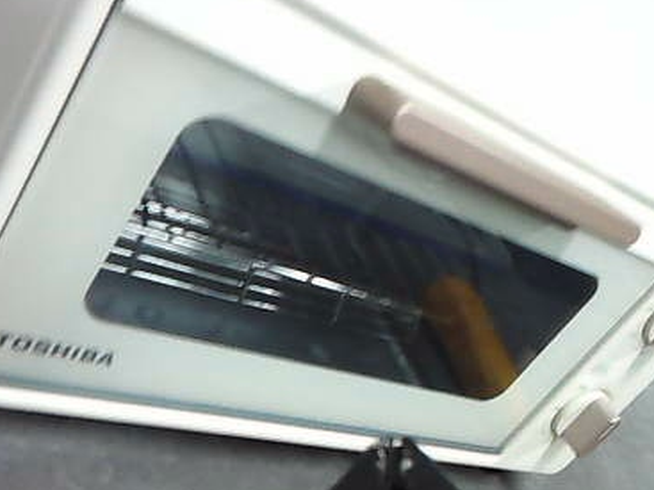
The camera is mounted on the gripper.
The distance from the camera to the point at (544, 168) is 28 cm.
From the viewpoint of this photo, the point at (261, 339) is 32 cm away.
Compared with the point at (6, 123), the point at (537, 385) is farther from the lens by 16 cm.
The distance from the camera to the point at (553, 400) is 43 cm.
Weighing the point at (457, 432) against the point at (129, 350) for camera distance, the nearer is the point at (129, 350).
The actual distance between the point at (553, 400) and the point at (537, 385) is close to 2 cm.
